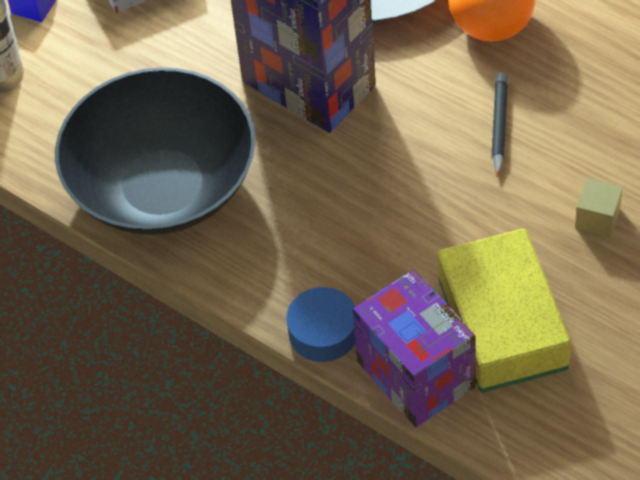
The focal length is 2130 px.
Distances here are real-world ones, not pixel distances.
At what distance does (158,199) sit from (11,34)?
0.192 m

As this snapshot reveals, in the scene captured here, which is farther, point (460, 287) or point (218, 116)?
point (218, 116)

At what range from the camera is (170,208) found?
174.0 cm

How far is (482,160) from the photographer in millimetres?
1754

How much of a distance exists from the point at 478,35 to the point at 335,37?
0.159 metres

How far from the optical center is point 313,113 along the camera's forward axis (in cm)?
177.2

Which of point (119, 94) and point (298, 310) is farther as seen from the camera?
point (119, 94)

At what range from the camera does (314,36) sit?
66.19 inches

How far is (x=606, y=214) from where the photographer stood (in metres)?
1.681

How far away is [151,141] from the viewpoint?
5.835 ft

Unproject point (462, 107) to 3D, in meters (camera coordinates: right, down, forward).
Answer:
(0.119, -0.111, 1.787)

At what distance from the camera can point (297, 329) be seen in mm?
1645

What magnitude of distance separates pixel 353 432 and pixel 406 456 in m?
0.069

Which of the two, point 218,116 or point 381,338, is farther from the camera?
point 218,116

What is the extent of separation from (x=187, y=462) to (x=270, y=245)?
776 millimetres

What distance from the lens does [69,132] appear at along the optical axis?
5.703 ft

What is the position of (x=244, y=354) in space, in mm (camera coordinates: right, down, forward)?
(-89, 136, 2523)
